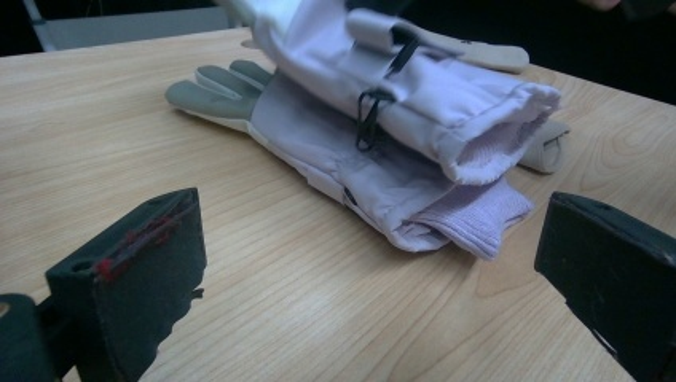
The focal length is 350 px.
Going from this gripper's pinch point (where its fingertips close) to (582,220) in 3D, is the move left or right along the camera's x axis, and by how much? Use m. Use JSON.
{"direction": "right", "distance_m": 0.045}

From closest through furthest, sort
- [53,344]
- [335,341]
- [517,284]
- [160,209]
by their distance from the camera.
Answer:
[53,344], [160,209], [335,341], [517,284]

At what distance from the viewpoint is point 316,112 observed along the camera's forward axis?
211mm

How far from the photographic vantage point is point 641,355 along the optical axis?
66 millimetres

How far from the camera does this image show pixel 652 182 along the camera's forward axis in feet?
0.783

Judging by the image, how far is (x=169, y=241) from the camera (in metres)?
0.071

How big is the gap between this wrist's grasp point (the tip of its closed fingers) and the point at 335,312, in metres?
0.054

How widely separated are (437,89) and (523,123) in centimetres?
4.9

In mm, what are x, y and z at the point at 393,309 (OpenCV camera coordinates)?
(23, 50, 147)

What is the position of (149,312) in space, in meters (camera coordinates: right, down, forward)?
(-0.036, 0.023, 0.065)

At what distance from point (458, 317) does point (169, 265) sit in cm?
12.0

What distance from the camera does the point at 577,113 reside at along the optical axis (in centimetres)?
32.4

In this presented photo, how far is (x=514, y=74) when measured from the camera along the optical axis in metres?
0.406

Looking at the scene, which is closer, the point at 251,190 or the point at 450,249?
the point at 450,249

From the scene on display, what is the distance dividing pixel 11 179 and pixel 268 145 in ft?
0.488

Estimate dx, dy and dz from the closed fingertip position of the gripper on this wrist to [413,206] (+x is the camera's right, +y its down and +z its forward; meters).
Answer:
(0.025, -0.001, 0.043)

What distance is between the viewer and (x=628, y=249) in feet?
0.219

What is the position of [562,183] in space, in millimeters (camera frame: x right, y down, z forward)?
(150, -5, 231)

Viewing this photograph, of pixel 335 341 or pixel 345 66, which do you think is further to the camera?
pixel 345 66

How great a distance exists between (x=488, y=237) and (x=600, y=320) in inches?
3.14

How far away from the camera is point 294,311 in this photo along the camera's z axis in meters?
0.143

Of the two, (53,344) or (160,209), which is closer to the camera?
(53,344)

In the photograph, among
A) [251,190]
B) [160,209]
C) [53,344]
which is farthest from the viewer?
[251,190]

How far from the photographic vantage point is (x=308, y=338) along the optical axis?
0.135 m

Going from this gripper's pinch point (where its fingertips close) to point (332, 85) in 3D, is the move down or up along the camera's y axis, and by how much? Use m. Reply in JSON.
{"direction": "up", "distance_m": 0.059}

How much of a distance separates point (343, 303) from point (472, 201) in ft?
0.254

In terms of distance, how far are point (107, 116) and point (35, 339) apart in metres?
0.268
